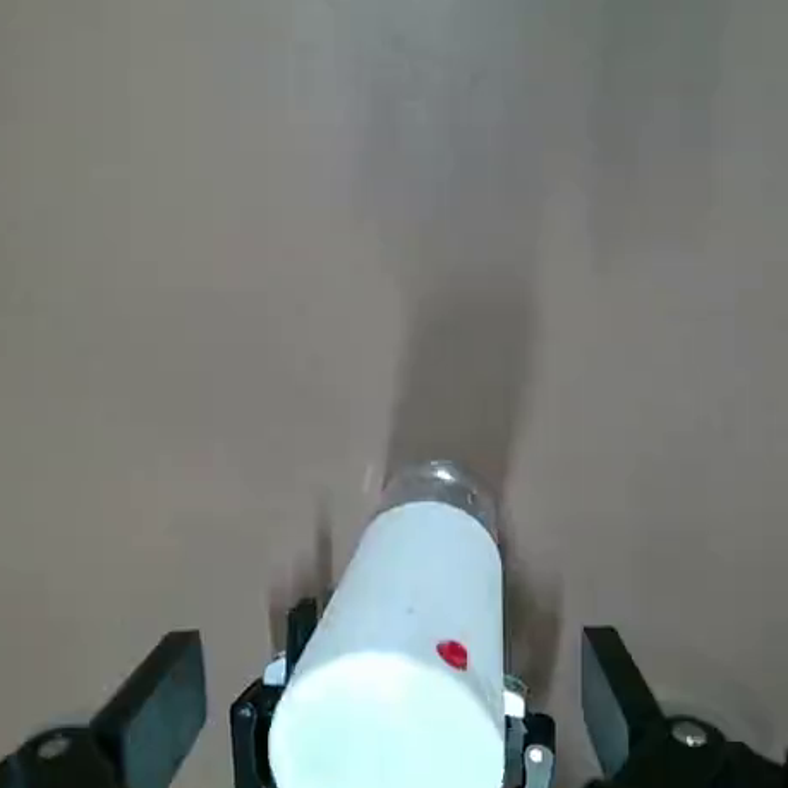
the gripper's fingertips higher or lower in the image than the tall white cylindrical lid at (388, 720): higher
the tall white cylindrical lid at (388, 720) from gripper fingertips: 23 millimeters
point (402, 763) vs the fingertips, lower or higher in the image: lower
